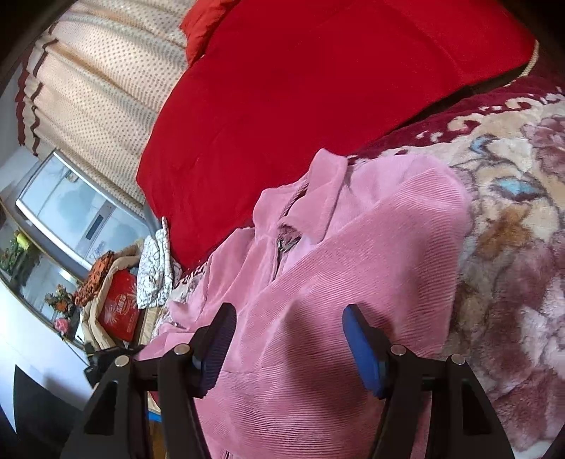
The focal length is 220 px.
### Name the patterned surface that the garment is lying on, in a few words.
A floral-patterned fabric

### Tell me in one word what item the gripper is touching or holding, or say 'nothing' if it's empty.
Nothing

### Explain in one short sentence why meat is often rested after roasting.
Resting lets the juices settle so the meat stays moist when it's cut.

### What distance is point column 199, row 78 from the camera at? Tell me briefly.
Around 42.6 centimetres.

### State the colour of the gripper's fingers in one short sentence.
The gripper's fingers are black.

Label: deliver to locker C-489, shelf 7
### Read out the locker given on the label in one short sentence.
The locker on the label is C-489.

